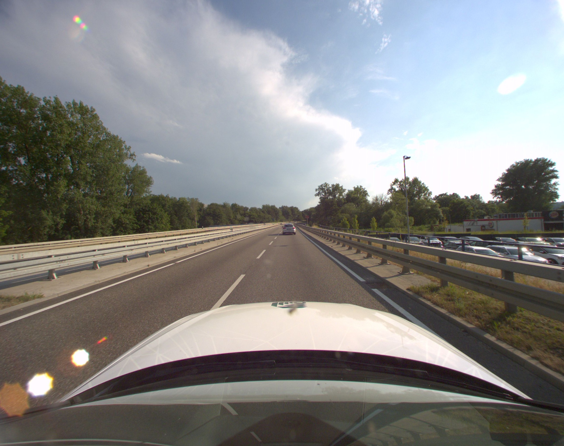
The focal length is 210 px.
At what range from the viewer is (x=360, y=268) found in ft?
23.5

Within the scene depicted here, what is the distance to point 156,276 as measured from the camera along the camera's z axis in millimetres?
6923

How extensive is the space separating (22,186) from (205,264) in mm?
62360

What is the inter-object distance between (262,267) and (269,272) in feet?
2.82

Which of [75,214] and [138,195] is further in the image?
[138,195]

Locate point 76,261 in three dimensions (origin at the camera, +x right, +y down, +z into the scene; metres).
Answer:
(-6.23, 1.17, 6.29)

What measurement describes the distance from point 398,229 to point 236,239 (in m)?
55.6

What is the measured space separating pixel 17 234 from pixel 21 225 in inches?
68.2

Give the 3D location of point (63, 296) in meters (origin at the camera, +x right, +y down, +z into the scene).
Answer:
(-5.03, 1.67, 4.77)

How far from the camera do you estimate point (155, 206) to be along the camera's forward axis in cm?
7061

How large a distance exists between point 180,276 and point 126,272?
2.06 metres

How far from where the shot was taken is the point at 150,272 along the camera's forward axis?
292 inches

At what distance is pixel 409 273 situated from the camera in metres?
6.11

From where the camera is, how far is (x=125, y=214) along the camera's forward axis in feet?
205

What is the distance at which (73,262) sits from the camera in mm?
6240

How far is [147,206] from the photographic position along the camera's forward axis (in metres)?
68.5

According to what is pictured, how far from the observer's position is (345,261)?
876cm

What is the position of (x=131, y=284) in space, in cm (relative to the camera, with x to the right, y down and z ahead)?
(-438, 174, 597)

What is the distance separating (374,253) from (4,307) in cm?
928

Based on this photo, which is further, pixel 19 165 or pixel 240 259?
pixel 19 165

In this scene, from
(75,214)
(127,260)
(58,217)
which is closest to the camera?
(127,260)

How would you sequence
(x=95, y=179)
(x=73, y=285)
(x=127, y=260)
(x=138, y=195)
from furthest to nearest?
(x=138, y=195) > (x=95, y=179) > (x=127, y=260) > (x=73, y=285)
